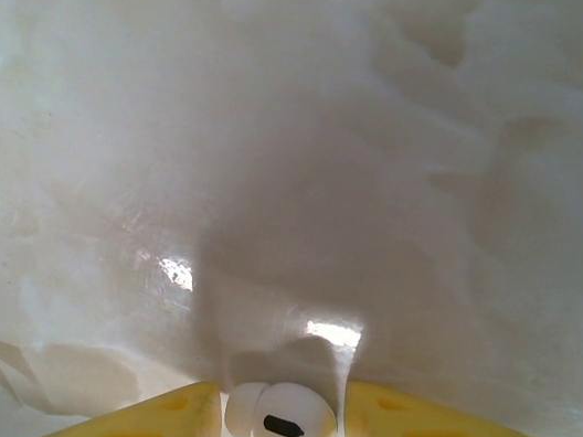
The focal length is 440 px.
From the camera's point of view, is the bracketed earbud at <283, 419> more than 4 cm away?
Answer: Yes.
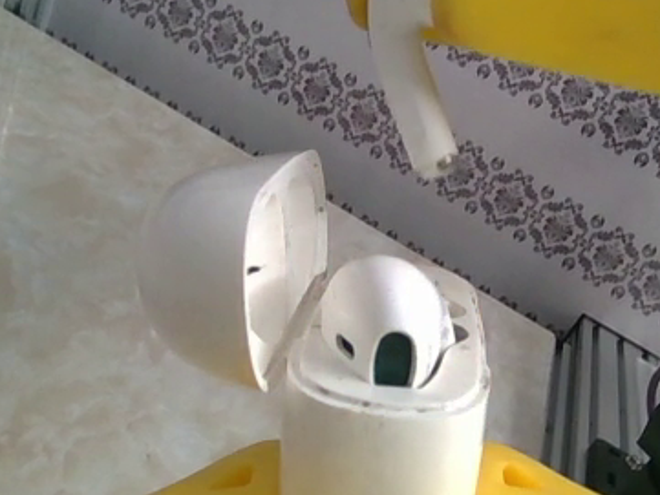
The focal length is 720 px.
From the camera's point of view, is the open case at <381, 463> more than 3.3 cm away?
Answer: Yes.
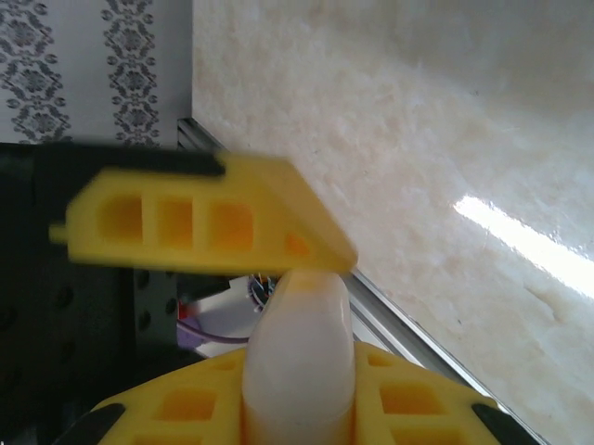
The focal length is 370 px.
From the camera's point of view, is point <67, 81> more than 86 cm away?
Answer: No.
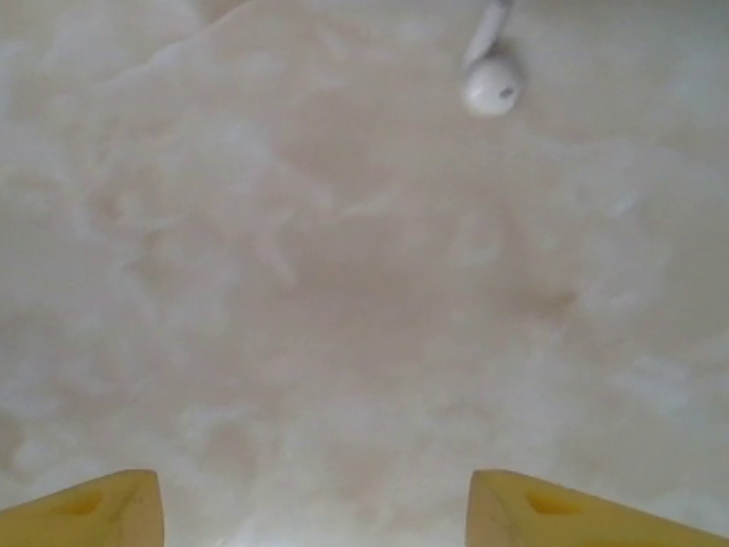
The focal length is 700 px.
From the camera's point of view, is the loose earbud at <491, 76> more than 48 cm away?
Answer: No.
